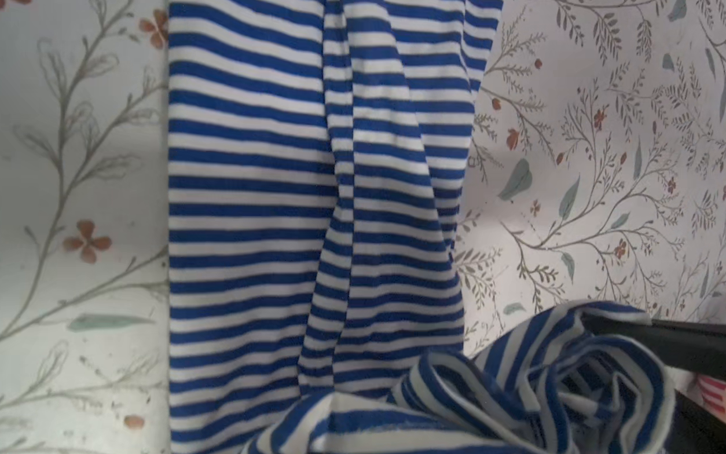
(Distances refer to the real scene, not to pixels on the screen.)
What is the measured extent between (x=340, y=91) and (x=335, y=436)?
0.13m

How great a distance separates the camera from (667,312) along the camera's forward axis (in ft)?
1.33

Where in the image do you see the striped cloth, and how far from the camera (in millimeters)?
[290,151], 161 millimeters

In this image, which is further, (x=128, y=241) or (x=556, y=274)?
(x=556, y=274)

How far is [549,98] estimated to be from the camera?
27.0 cm

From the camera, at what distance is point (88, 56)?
0.399ft

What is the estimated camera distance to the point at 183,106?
0.14 metres

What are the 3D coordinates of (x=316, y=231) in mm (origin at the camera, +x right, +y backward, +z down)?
(-22, -170, 2)

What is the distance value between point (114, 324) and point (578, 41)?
0.31 m

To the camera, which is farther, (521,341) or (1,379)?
(521,341)

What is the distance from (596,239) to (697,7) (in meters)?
0.20

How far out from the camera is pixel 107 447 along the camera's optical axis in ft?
0.43

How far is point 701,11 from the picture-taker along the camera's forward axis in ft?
1.24

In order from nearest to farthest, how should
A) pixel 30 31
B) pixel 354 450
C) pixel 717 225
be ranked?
pixel 354 450 < pixel 30 31 < pixel 717 225

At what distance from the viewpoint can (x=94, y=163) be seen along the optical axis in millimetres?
124

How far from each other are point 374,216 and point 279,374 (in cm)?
7.8

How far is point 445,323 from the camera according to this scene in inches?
8.18

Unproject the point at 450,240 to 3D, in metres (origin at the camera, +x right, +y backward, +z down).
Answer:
(0.044, -0.214, 0.007)
